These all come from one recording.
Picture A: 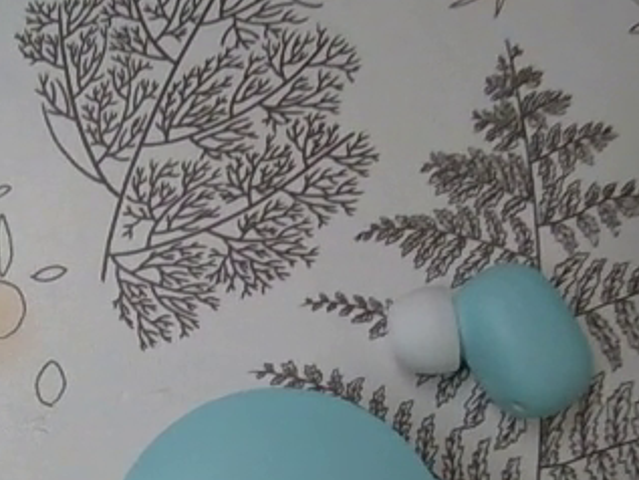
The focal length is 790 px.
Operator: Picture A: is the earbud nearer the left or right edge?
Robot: right
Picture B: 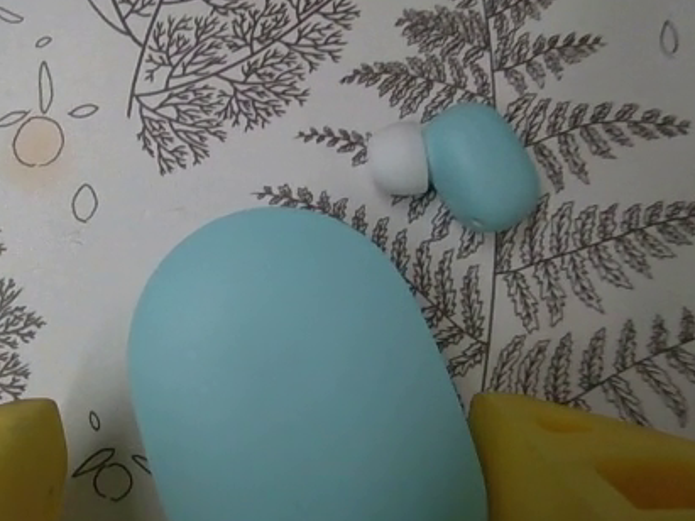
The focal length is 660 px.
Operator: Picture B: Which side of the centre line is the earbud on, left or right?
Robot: right
